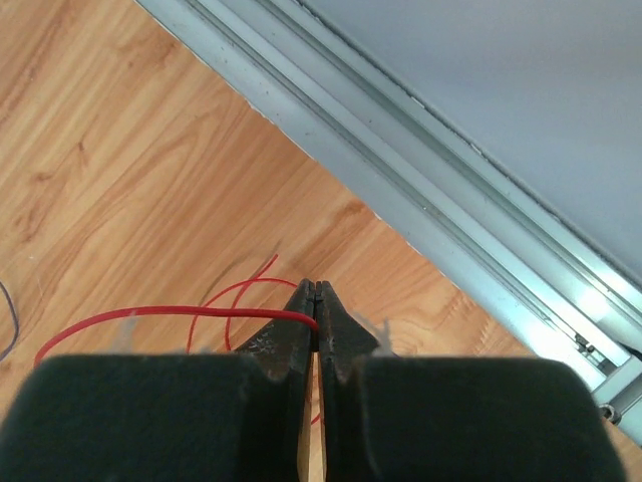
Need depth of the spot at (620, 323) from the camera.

approximately 240 millimeters

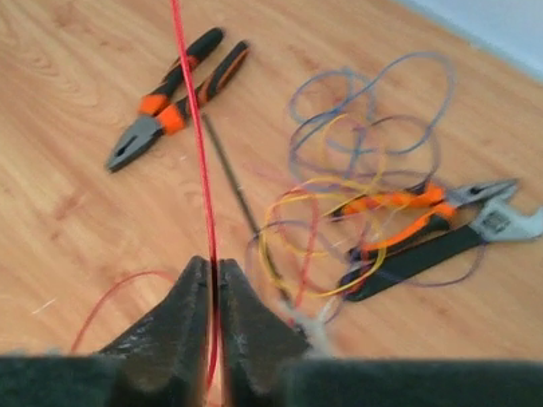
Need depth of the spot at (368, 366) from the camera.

approximately 34 millimeters

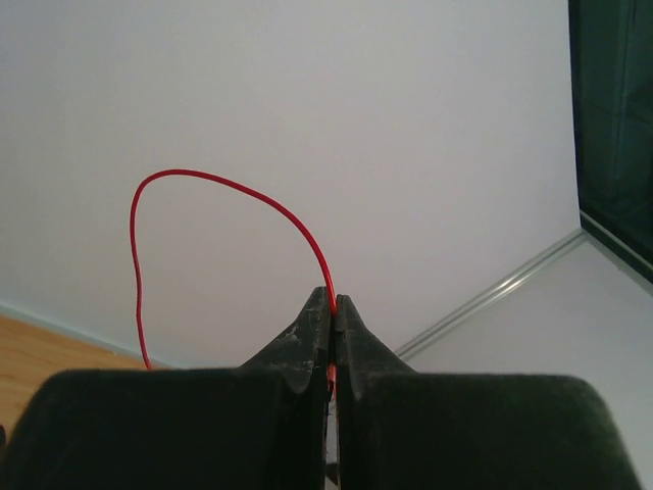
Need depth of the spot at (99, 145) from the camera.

approximately 489 millimeters

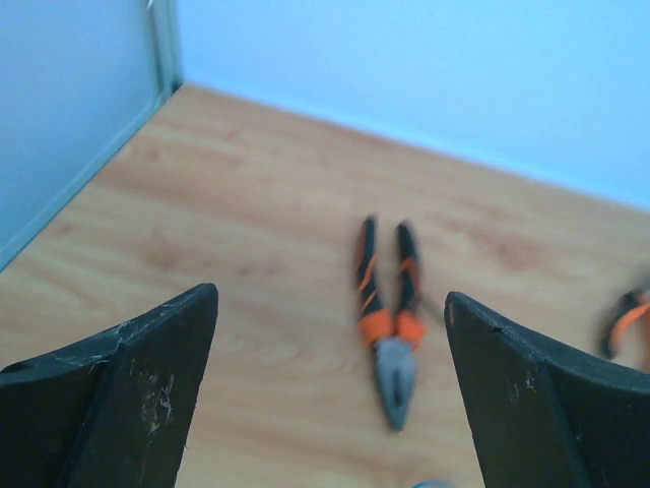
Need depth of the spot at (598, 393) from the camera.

approximately 63 millimeters

